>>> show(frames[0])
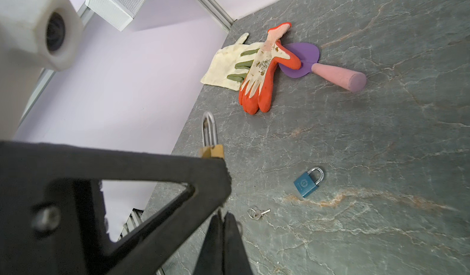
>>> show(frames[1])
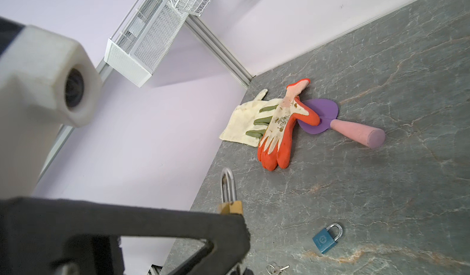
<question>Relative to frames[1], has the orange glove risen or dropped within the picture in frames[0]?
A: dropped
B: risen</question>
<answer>B: risen</answer>
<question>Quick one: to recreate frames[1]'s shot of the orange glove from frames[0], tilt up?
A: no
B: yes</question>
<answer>B: yes</answer>
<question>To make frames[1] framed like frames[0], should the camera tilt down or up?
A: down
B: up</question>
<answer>A: down</answer>
